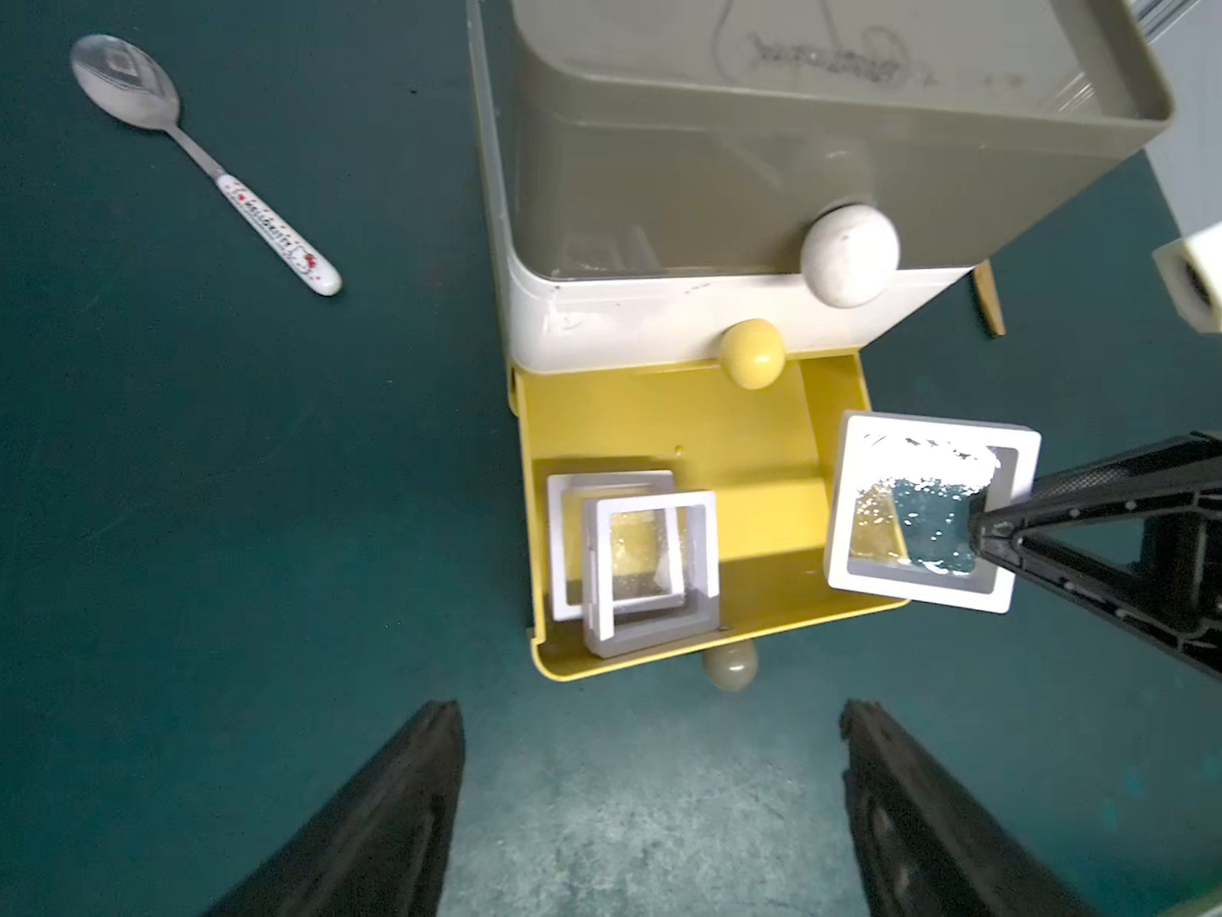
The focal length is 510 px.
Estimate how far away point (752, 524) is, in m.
0.309
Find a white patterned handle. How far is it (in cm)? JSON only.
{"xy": [307, 262], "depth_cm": 27.7}
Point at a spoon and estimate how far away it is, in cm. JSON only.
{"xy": [124, 81], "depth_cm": 27.1}
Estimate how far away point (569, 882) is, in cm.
24.3
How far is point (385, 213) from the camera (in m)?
0.305
